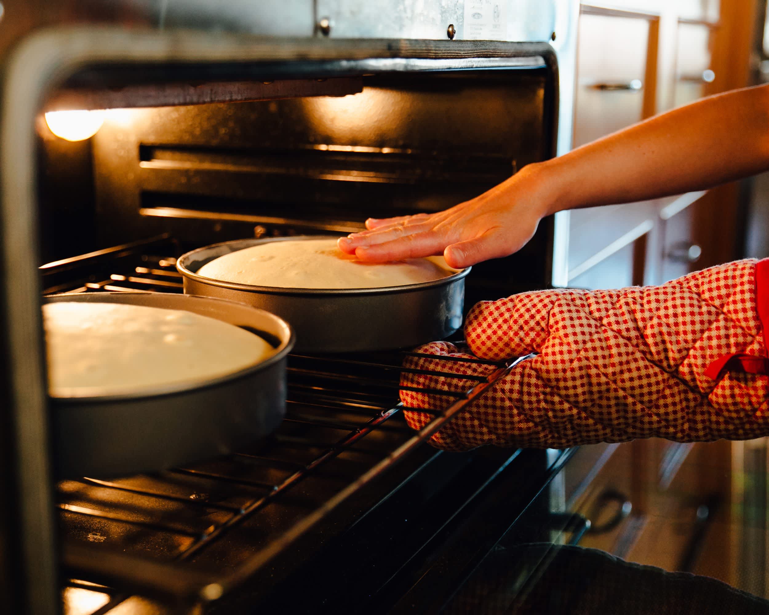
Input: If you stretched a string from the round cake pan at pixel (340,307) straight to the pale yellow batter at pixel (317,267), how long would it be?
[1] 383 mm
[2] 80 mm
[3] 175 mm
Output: 2
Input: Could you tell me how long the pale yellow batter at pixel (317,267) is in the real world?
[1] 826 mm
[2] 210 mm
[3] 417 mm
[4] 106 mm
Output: 2
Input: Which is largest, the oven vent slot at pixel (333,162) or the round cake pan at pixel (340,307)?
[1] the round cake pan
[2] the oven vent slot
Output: 2
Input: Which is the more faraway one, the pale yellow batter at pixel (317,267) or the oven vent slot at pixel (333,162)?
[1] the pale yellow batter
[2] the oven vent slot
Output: 2
